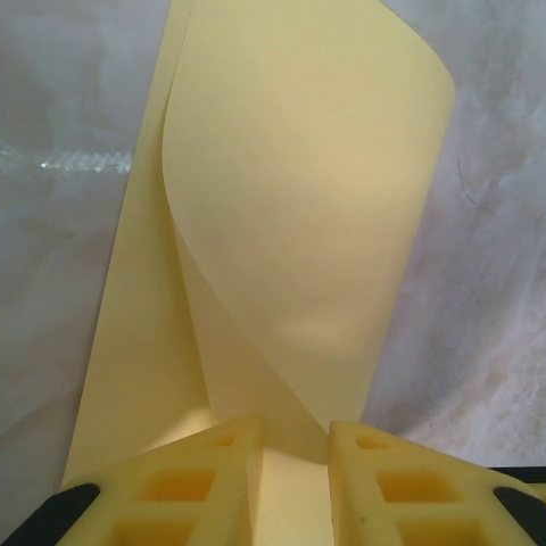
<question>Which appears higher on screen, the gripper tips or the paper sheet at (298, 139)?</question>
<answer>In the camera image, the paper sheet at (298, 139) appears higher than the gripper tips.</answer>
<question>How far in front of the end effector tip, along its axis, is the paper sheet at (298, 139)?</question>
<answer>It's 3.9 cm.</answer>
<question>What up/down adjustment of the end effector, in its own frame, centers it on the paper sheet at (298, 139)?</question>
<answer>It's 5.5 cm up.</answer>
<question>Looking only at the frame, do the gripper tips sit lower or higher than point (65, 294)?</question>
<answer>The gripper tips are lower in the frame.</answer>
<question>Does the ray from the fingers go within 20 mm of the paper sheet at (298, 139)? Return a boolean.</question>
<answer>false</answer>
